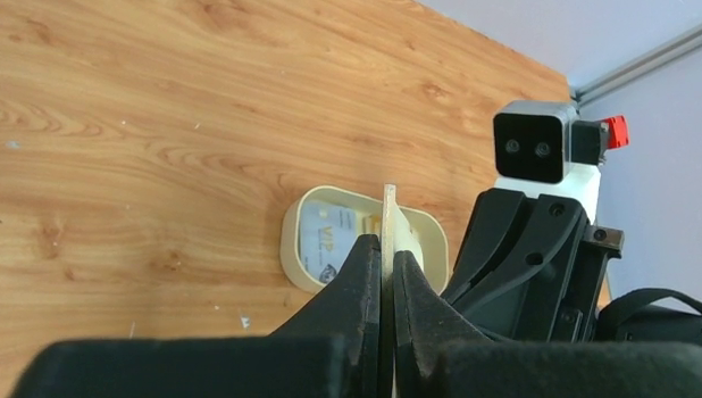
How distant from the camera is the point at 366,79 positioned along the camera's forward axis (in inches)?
24.84

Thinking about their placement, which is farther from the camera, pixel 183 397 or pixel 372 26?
pixel 372 26

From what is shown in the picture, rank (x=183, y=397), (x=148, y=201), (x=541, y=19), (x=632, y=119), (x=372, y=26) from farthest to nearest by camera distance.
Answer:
(x=632, y=119)
(x=541, y=19)
(x=372, y=26)
(x=148, y=201)
(x=183, y=397)

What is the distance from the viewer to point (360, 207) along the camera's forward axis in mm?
538

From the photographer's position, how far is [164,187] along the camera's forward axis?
45.5 centimetres

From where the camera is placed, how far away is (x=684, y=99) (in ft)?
2.651

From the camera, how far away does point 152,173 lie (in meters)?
0.453

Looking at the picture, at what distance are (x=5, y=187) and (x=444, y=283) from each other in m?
0.421

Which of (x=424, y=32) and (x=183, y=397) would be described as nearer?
(x=183, y=397)

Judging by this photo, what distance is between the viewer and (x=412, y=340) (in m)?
0.078

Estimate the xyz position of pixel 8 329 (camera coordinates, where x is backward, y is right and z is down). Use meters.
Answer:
(-0.366, -0.241, 0.092)

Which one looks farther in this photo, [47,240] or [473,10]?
[473,10]

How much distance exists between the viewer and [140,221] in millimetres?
435

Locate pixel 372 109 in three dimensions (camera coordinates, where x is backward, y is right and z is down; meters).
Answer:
(-0.620, 0.028, -0.113)

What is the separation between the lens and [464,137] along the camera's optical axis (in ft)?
2.308

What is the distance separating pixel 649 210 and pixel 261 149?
27.60 inches

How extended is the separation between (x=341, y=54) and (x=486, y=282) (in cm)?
47.5

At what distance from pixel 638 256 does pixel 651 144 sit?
8.05 inches

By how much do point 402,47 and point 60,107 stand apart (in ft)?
1.414

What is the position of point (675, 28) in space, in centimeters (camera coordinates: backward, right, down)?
(-79.3, 56.0, -29.4)

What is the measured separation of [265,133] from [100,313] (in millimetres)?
229

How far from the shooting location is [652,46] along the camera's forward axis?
83.8 centimetres

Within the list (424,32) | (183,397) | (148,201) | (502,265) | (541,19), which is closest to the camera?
(183,397)
